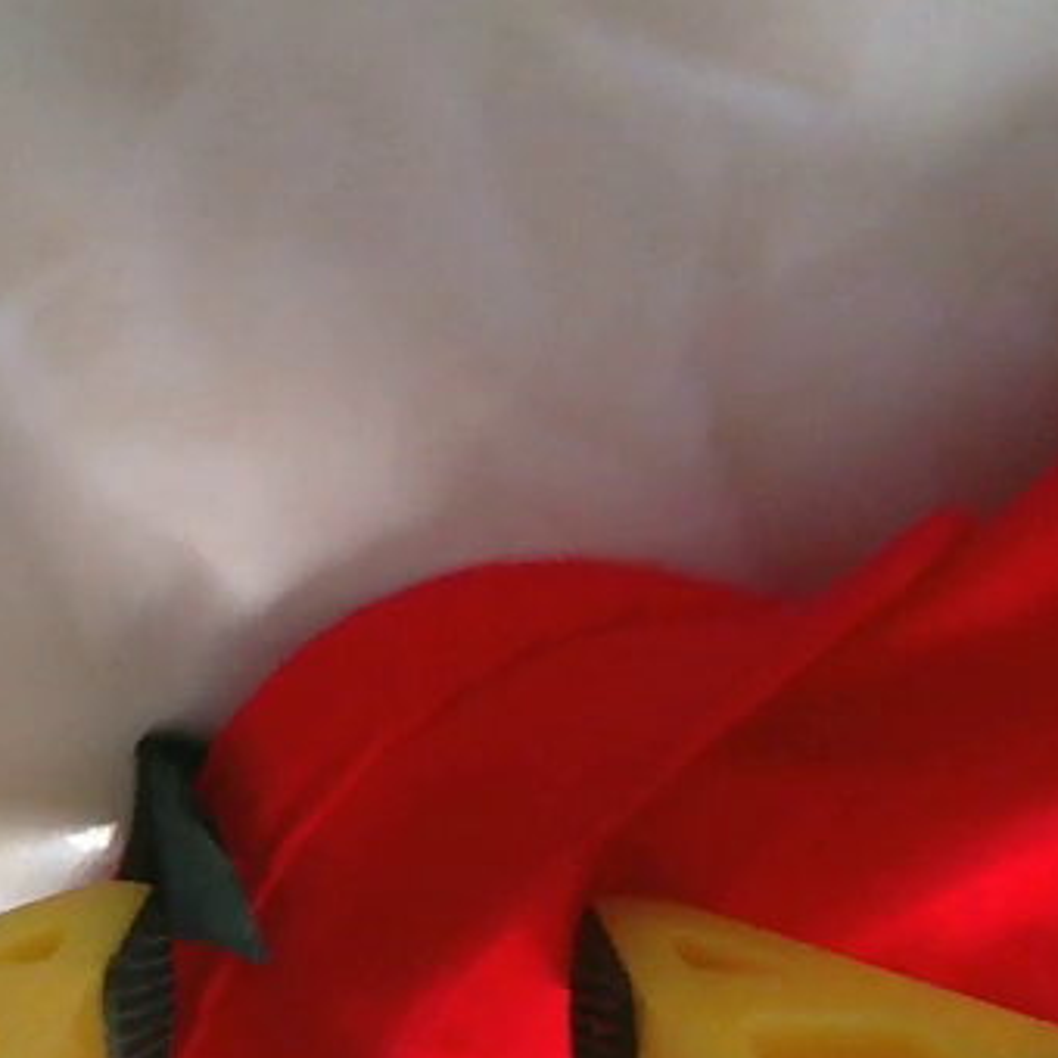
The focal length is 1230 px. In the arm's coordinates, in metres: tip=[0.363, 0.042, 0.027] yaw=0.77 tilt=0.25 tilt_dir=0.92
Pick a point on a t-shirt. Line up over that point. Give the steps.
T-shirt: at (415, 991)
Where the gripper would land: (372, 948)
Error right in the picture ≈ 0.000 m
Error up in the picture ≈ 0.006 m (measured in the arm's xy plane; from this camera angle, the point appears below the landing spot)
Picture right, in the arm's axes = (cos(yaw), sin(yaw)) = (cos(0.77), sin(0.77)) = (0.718, 0.696)
Picture up, in the arm's axes = (-sin(yaw), cos(yaw)) = (-0.696, 0.718)
Move = error right × picture right + error up × picture up = 0.000 × (0.718, 0.696) + 0.006 × (-0.696, 0.718) = (-0.004, 0.004) m
Target = tip + move = (0.363, 0.042) + (-0.004, 0.004) = (0.359, 0.046) m
Distance to move = √((-0.004)² + 0.004²) = 0.006 m
Lined up before the move (within 0.02 m)? 0.006 < 0.02, so yes
